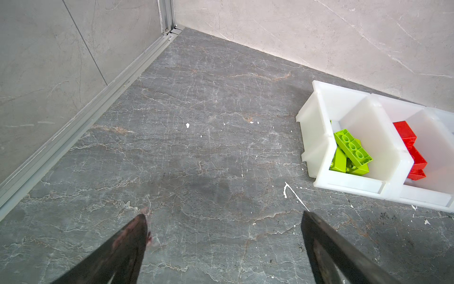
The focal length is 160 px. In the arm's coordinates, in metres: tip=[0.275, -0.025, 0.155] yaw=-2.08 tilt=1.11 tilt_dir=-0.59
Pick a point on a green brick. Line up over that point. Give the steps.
Green brick: pixel (360, 170)
Where the gripper would land: (208, 246)
Gap right in the image: about 0.252 m
Gap up in the image: about 0.098 m
Image right, in the arm's axes = (cos(yaw), sin(yaw)) = (cos(-2.08), sin(-2.08)) = (-0.487, -0.873)
Image up, in the arm's axes = (-sin(yaw), cos(yaw)) = (0.873, -0.487)
Move = gap right * image right + gap up * image up = 0.252 * (-0.487, -0.873) + 0.098 * (0.873, -0.487) = (-0.037, -0.268) m
New position = tip + move = (0.275, -0.025) + (-0.037, -0.268) = (0.238, -0.293) m
Distance to move = sqrt((-0.037)^2 + (-0.268)^2) = 0.271 m
Lined up to begin with (within 0.02 m)? 0.271 >= 0.02, so no
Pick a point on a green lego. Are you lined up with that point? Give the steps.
Green lego: pixel (355, 152)
Where the gripper would land: (208, 246)
Gap right in the image: about 0.240 m
Gap up in the image: about 0.122 m
Image right, in the arm's axes = (cos(yaw), sin(yaw)) = (cos(-2.08), sin(-2.08)) = (-0.487, -0.873)
Image up, in the arm's axes = (-sin(yaw), cos(yaw)) = (0.873, -0.487)
Move = gap right * image right + gap up * image up = 0.240 * (-0.487, -0.873) + 0.122 * (0.873, -0.487) = (-0.010, -0.269) m
New position = tip + move = (0.275, -0.025) + (-0.010, -0.269) = (0.265, -0.294) m
Distance to move = sqrt((-0.010)^2 + (-0.269)^2) = 0.269 m
Lined up (within 0.02 m)? 0.269 >= 0.02, so no
